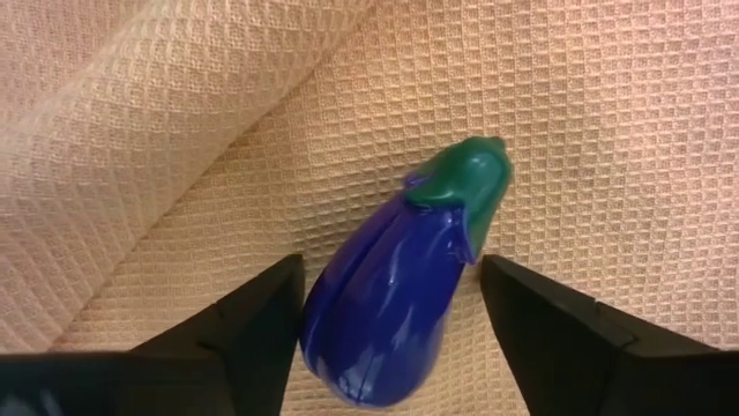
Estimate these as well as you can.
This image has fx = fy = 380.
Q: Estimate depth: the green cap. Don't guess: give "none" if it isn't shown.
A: 8.6 centimetres.
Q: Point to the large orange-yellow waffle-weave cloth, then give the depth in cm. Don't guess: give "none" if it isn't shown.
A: <173, 138>, 8.2 centimetres
